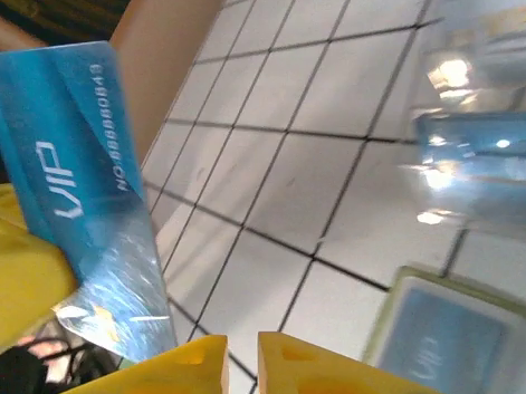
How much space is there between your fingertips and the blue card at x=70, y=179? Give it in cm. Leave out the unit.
5.7
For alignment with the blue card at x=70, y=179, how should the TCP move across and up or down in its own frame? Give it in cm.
left: 4.1; up: 2.8
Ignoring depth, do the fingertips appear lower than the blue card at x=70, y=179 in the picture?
yes
